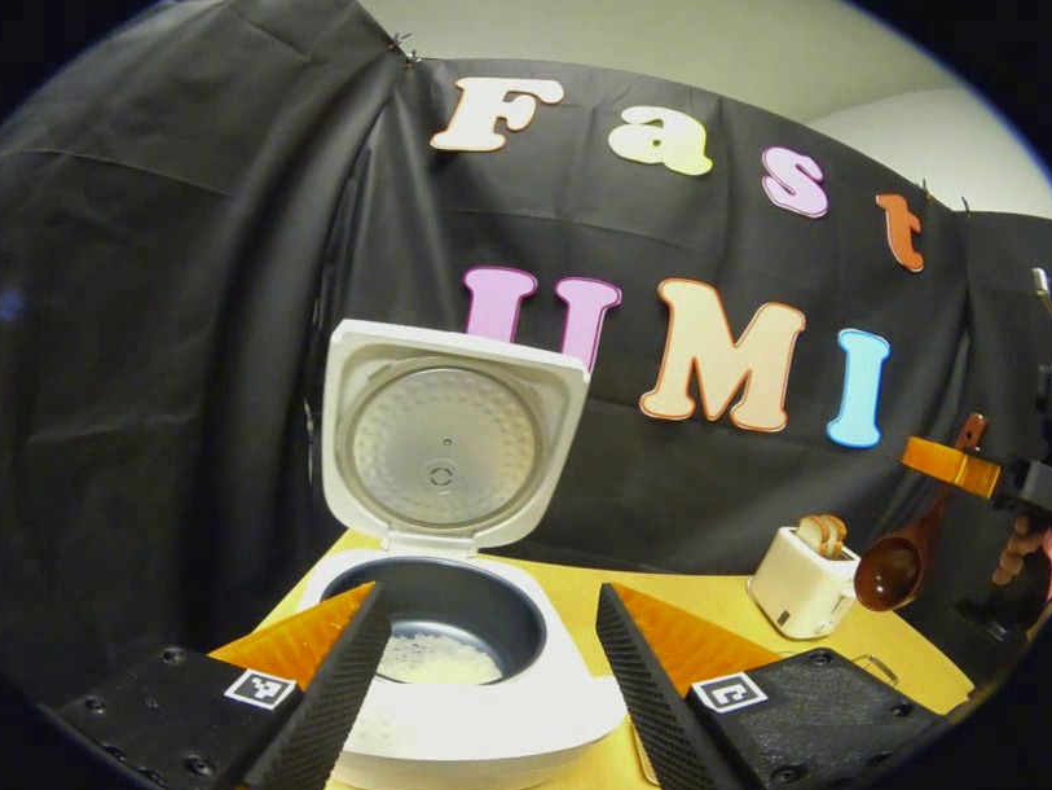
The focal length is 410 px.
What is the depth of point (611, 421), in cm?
75.1
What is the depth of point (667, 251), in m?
0.671
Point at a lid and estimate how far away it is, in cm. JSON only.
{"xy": [450, 406], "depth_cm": 35.3}
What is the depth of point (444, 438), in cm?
36.6
